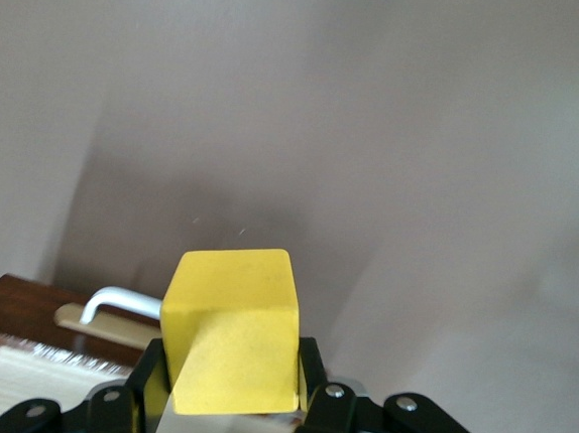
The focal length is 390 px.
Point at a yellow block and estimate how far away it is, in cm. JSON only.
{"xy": [230, 306], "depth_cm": 13.7}
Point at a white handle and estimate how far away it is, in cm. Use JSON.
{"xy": [127, 299], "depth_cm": 31.4}
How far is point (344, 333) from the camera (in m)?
0.52
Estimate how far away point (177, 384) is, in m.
0.14
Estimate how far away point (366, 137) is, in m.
0.43
